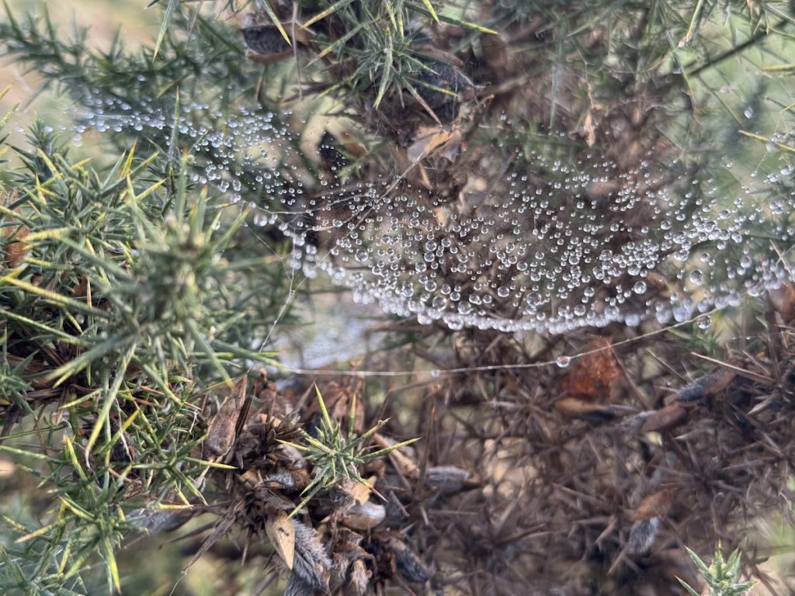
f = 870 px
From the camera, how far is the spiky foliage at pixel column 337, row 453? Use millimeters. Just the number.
148
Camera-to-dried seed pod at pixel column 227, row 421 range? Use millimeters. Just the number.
157
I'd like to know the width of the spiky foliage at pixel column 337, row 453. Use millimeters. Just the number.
23
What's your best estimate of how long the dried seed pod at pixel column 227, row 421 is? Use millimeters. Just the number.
15
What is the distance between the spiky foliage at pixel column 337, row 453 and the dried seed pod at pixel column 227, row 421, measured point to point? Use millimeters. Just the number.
23
